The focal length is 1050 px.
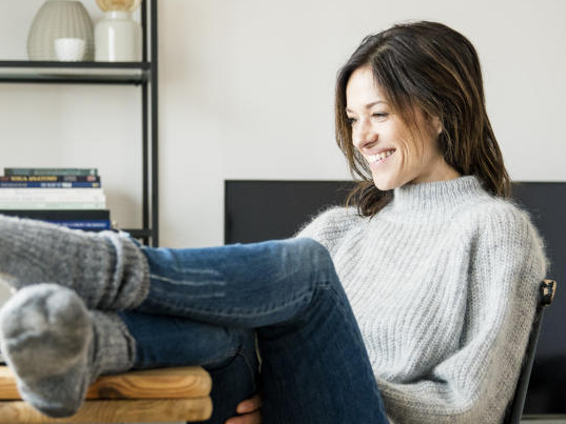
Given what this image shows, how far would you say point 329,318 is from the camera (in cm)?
112

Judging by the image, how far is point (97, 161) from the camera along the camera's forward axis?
2957 millimetres

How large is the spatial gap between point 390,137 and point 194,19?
149 cm

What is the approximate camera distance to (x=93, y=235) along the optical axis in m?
0.89

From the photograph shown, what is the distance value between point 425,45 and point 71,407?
0.94 metres

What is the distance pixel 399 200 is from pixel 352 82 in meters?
0.20

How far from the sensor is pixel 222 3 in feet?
9.88

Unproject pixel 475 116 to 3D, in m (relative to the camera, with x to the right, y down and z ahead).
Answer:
(0.29, -0.15, 1.64)

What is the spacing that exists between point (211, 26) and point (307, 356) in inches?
78.4

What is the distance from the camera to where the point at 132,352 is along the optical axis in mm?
925

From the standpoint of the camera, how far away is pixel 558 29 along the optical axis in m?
3.23

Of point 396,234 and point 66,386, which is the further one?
point 396,234

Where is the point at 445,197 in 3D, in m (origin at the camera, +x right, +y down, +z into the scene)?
(0.24, -0.02, 1.63)

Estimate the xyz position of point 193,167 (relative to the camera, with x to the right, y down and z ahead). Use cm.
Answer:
(-26, -13, 299)

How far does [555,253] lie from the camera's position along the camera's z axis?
2987 mm

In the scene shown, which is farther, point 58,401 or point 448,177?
point 448,177

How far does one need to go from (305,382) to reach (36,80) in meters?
1.97

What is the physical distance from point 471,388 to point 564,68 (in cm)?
209

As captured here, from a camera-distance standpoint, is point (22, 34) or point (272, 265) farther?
point (22, 34)

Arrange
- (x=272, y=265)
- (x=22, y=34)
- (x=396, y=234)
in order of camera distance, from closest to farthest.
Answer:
(x=272, y=265) → (x=396, y=234) → (x=22, y=34)

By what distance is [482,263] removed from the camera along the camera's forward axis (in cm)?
144

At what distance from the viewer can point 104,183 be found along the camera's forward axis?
2.96 meters

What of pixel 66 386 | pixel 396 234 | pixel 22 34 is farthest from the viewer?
pixel 22 34
